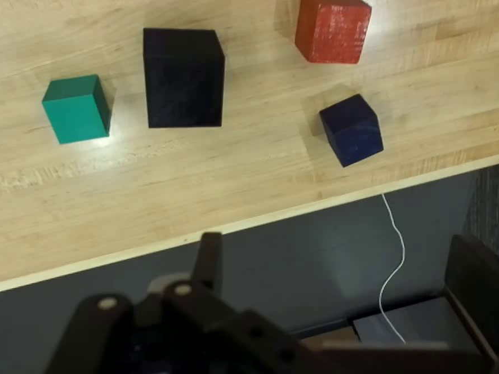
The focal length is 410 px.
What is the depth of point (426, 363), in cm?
9.0
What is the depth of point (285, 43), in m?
0.41
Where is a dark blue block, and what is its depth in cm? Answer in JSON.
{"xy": [352, 130], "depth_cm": 43.8}
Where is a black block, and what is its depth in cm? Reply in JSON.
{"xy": [185, 79], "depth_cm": 34.1}
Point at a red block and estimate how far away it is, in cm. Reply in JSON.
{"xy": [333, 31], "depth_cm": 36.0}
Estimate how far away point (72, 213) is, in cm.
49.5
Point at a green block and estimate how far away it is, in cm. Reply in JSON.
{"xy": [76, 110], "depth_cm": 36.8}
